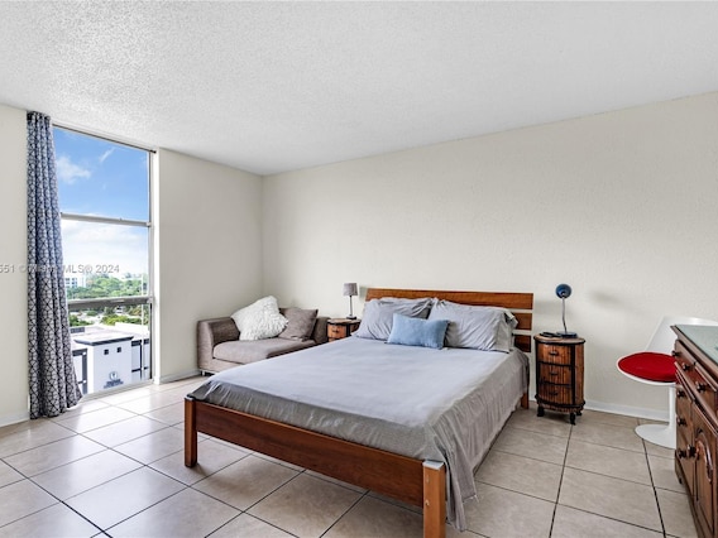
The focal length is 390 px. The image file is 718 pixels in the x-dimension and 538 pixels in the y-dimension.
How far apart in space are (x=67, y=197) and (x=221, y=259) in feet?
6.11

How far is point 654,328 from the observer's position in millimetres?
3446

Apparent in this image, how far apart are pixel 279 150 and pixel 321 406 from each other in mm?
3481

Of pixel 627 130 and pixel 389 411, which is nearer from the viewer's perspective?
pixel 389 411

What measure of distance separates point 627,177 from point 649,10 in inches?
66.2

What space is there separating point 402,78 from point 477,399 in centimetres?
234

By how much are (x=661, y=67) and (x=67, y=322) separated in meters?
5.49

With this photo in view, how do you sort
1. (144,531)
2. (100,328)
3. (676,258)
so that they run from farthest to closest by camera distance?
1. (100,328)
2. (676,258)
3. (144,531)

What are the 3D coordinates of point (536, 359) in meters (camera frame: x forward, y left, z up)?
(3.55, -1.62, -0.82)

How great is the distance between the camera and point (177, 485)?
96.9 inches

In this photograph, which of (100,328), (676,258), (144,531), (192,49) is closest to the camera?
(144,531)

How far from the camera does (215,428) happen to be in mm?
2585

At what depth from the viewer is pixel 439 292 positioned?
4.42 metres

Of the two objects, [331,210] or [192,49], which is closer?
[192,49]

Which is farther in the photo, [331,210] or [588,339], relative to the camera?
[331,210]

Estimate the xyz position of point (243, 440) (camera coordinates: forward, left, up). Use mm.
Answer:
(2446, 721, -1068)

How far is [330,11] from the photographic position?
2192 mm

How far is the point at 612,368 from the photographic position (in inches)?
141

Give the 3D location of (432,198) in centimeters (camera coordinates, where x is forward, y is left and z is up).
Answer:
(453, -86, 81)

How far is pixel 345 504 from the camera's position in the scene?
2243 mm

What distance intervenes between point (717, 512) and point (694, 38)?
268cm

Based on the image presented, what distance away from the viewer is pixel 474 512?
2154 mm

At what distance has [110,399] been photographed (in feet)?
13.6
